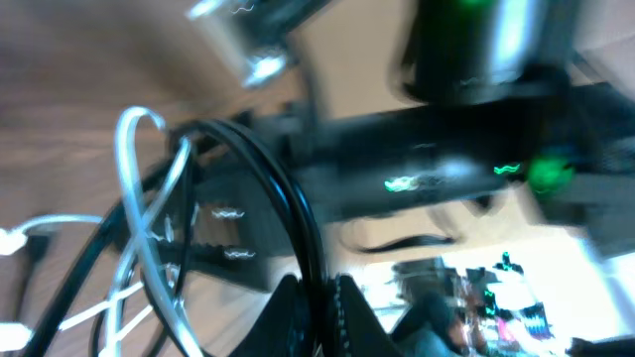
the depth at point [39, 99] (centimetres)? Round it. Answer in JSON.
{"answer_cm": 28}

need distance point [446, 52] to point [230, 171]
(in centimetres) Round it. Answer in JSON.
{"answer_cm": 10}

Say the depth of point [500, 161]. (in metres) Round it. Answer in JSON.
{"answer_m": 0.16}

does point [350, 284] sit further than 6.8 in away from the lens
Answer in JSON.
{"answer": false}

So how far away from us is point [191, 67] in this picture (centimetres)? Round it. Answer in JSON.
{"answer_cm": 46}

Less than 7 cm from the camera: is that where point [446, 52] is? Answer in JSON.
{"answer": false}

